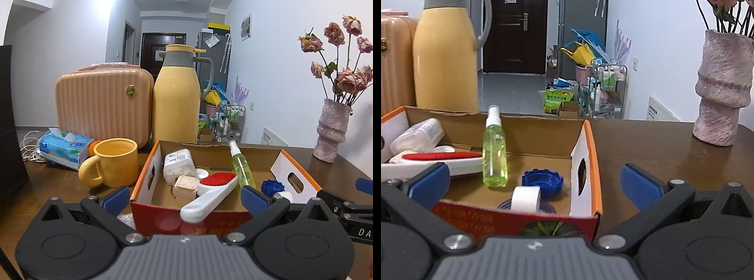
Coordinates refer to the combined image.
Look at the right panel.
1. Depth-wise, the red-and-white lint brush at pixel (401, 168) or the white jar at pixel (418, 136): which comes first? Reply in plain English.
In the depth comparison of the red-and-white lint brush at pixel (401, 168) and the white jar at pixel (418, 136), the closer one is the red-and-white lint brush.
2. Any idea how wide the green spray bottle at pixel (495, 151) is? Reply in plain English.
Edge to edge, the green spray bottle at pixel (495, 151) spans 3.3 centimeters.
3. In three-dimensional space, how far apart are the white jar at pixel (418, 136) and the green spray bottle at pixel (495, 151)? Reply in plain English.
The vector from the white jar at pixel (418, 136) to the green spray bottle at pixel (495, 151) has a length of 12.7 centimeters.
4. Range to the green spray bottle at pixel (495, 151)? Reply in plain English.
The camera sees the green spray bottle at pixel (495, 151) at a depth of 34.8 centimeters.
